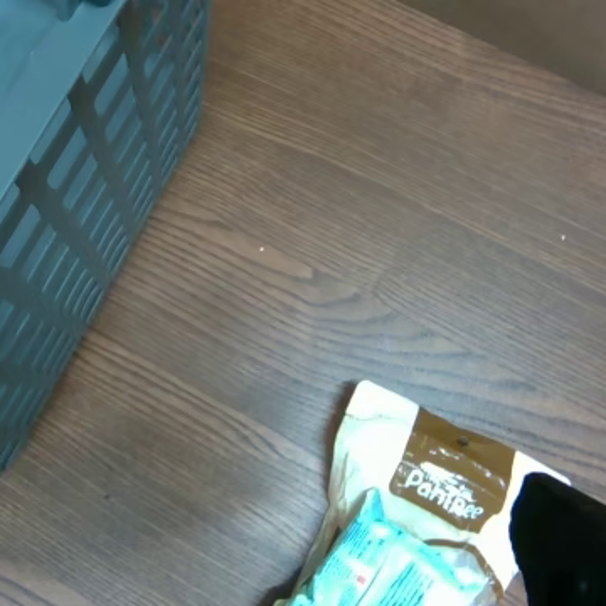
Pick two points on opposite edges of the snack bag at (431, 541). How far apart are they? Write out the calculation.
Real size ≈ 12.8 cm
Opposite edges: (329, 493), (512, 579)
Size in the image = √((512 − 329)² + (579 − 493)²) = 202 px
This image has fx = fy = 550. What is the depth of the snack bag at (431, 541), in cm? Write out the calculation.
Depth = focal length × real size ÷ size in the image = 550 × 12.8 ÷ 202 = 34.9 cm
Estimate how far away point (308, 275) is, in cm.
42.3
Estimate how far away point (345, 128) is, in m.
0.449
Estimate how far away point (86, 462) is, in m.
0.393
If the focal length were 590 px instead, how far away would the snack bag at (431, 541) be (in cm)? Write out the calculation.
Depth = focal length × real size ÷ size in the image = 590 × 12.8 ÷ 202 = 37.4 cm
